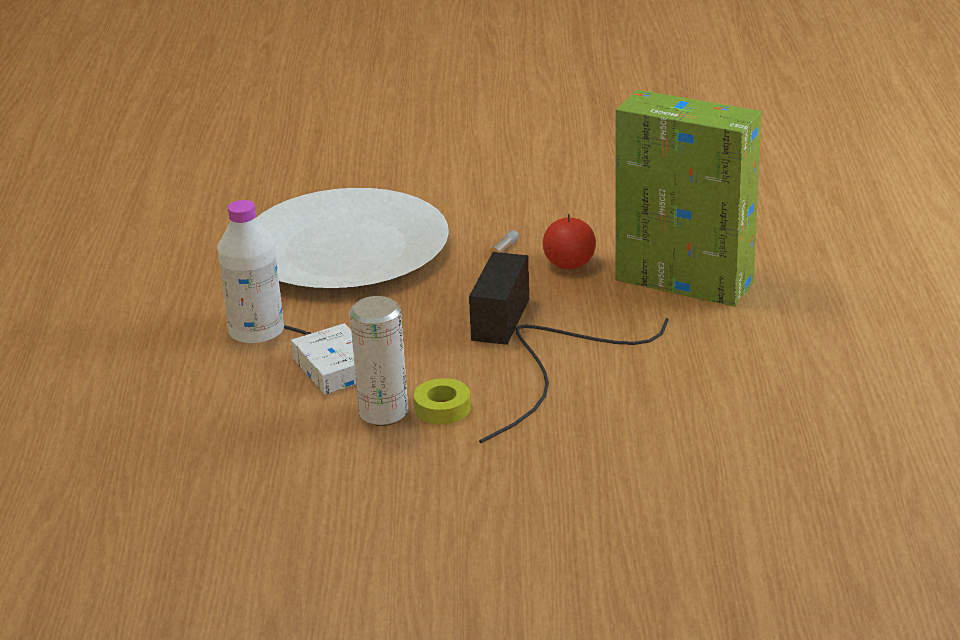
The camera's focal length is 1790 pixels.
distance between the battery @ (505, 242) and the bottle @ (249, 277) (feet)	1.2
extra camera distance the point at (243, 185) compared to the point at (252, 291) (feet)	1.2
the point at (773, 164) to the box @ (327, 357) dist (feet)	2.4
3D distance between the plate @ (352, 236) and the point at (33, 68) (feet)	2.6
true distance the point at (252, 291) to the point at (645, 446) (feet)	1.6
